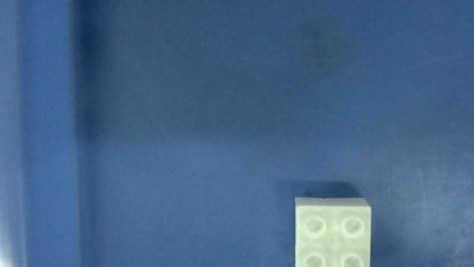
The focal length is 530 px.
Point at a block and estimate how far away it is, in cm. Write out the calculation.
Location: (332, 225)
Edge pixels: (295, 239), (370, 239)
Size in the image = 370 - 295 = 75 px
Real size ≈ 3.3 cm
Depth = focal length * real size / size in the image = 530 * 3.3 / 75 = 23.3 cm
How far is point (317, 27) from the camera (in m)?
0.250
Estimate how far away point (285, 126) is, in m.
0.257
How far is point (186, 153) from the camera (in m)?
0.260
